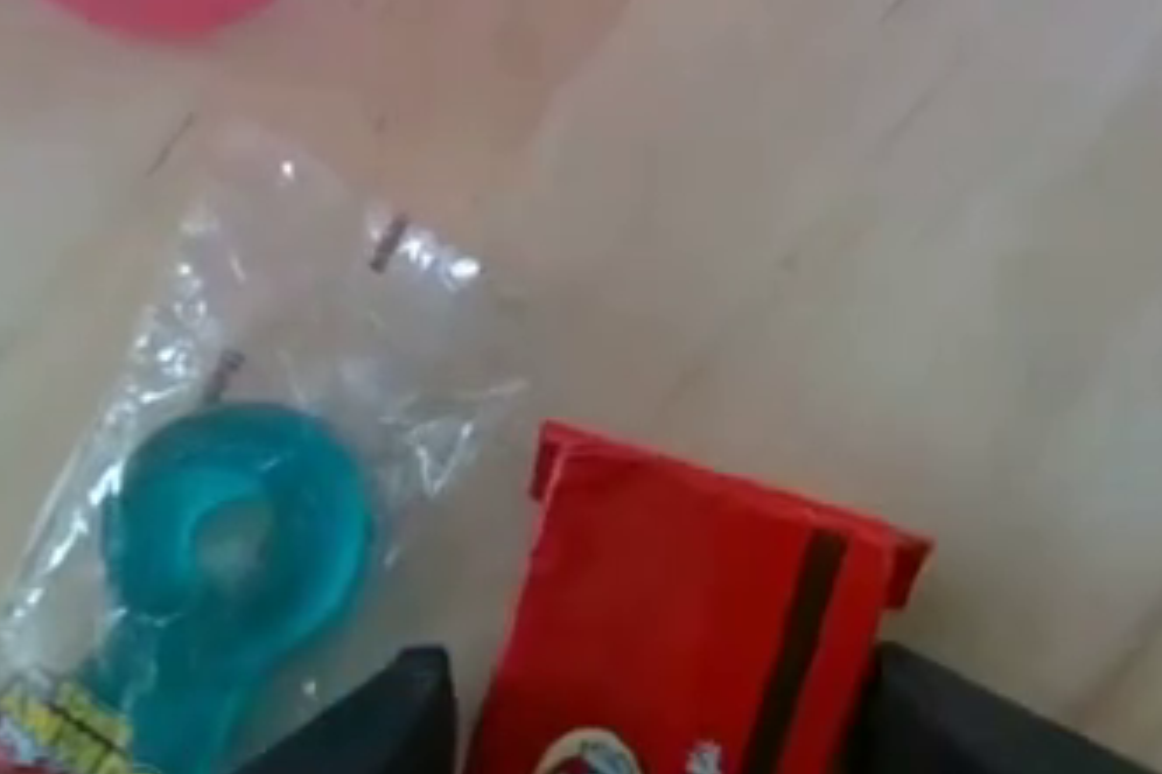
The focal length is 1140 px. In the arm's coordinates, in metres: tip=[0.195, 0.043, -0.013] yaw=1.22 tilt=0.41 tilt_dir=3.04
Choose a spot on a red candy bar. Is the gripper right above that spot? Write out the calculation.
Red candy bar: pixel (712, 590)
Spot straight below the gripper: (660, 694)
Offset right in the image ≈ 0.004 m
Offset up in the image ≈ 0.011 m
Image right, in the arm's axes = (cos(yaw), sin(yaw)) = (cos(1.22), sin(1.22)) = (0.344, 0.939)
Image up, in the arm's axes = (-sin(yaw), cos(yaw)) = (-0.939, 0.344)
Move = offset right · image right + offset up · image up = 0.004 · (0.344, 0.939) + 0.011 · (-0.939, 0.344) = (-0.009, 0.008) m
Goal = tip + move = (0.195, 0.043) + (-0.009, 0.008) = (0.186, 0.051) m
Distance to move = √((-0.009)² + 0.008²) = 0.012 m
Lined up (within 0.02 m)? 0.012 < 0.02, so yes
